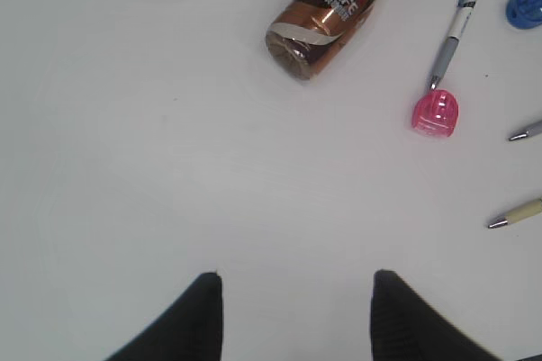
If a push sent the bottle @ (317, 25) sliding away from the grey pen @ (443, 58), which direction would it head from the camera's viewpoint, left or right?
Left.
Suppose the image were accidentally flipped horizontally. Would the grey pen @ (443, 58) then show up to the right or left of the bottle @ (317, 25)?
Left.
